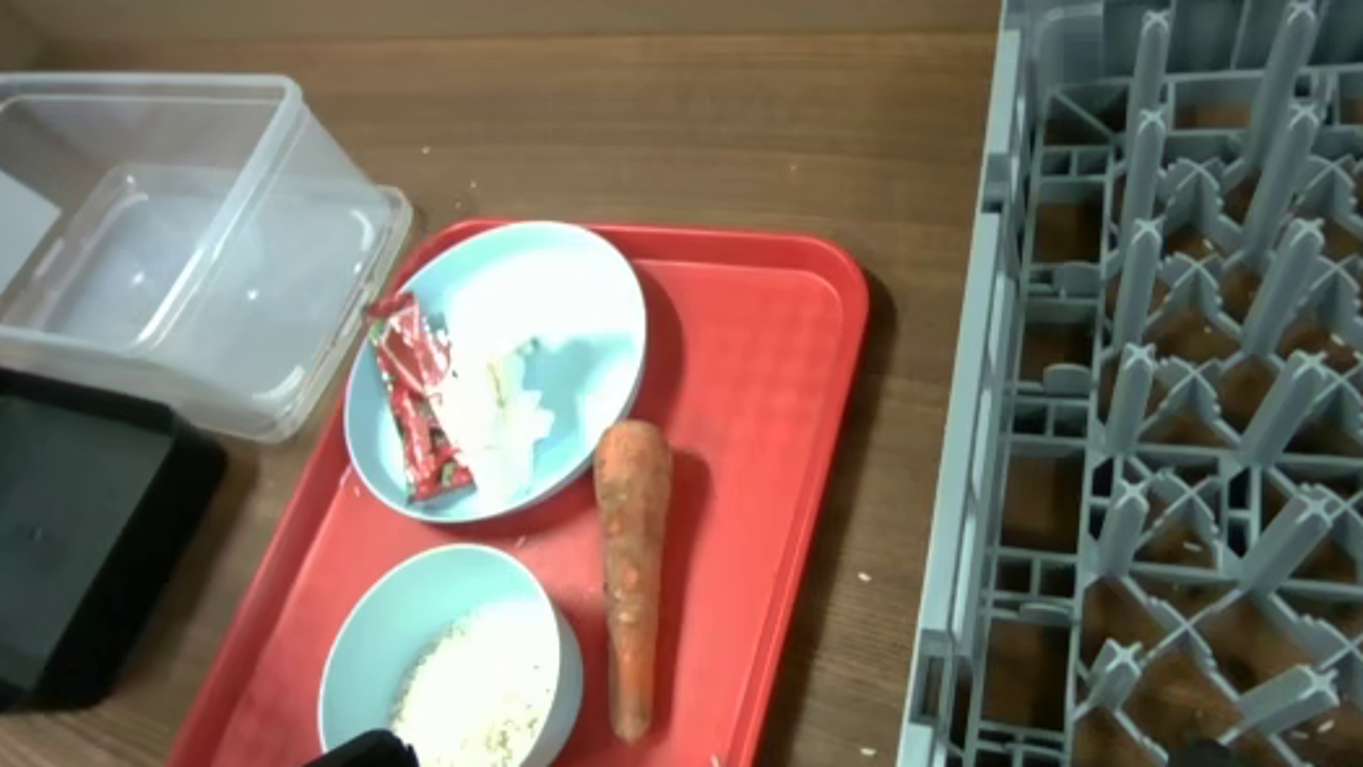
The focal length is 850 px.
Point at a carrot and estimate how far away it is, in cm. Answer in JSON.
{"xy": [633, 456], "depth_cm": 39.1}
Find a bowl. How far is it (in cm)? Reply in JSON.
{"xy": [461, 575], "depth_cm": 39.0}
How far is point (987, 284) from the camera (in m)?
0.304
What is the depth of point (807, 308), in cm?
44.1
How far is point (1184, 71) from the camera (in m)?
0.421
